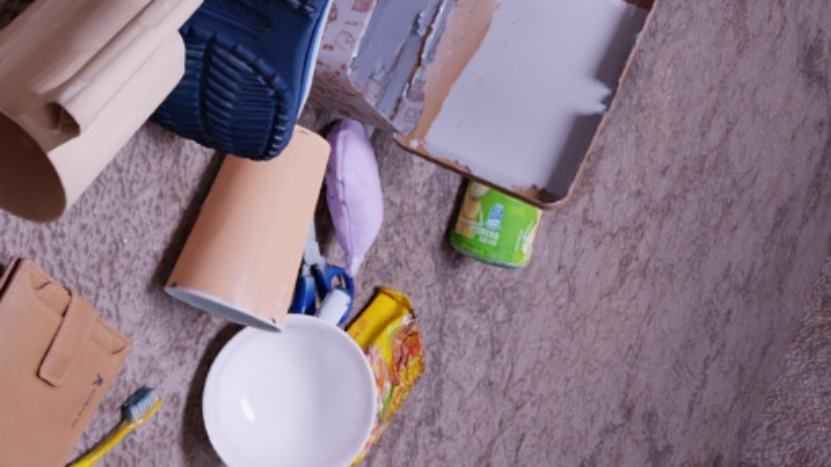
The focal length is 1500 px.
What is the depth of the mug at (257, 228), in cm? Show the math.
Opposite edges: (301, 126), (223, 318)
Real span: about 13.0 cm
Span in pixels = sqrt((301 - 223)^2 + (318 - 126)^2) = 207 px
Depth = focal length * real span / span in pixels = 1500 * 13.0 / 207 = 94.2 cm
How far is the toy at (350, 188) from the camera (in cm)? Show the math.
Opposite edges: (354, 119), (353, 275)
Real span: about 11.2 cm
Span in pixels = sqrt((354 - 353)^2 + (275 - 119)^2) = 156 px
Depth = focal length * real span / span in pixels = 1500 * 11.2 / 156 = 107.7 cm
